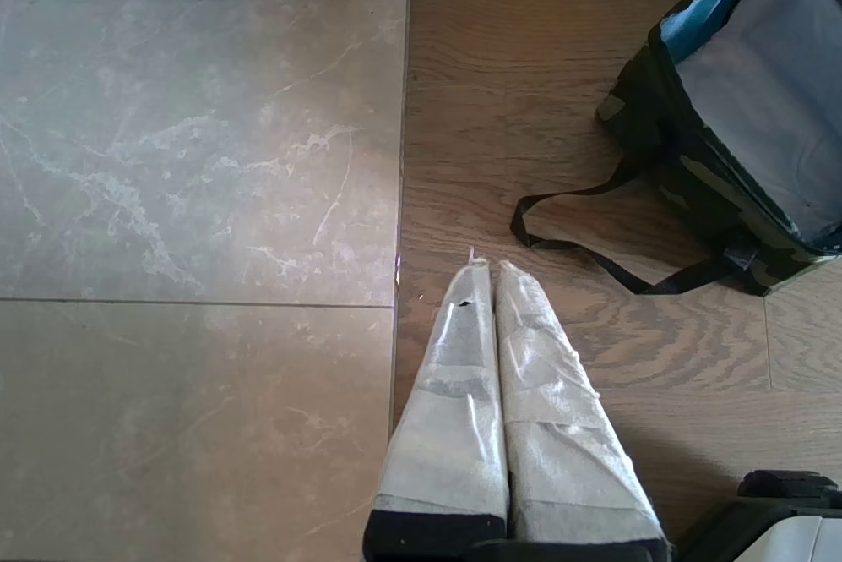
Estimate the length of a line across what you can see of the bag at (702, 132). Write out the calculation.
Actual size: about 26.9 cm
Opposite edges: (638, 51), (810, 269)
Size in pixels = sqrt((810 - 638)^2 + (269 - 51)^2) = 278 px
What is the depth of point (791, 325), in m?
0.639
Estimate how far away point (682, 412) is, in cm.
62.8
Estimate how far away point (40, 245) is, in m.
0.699
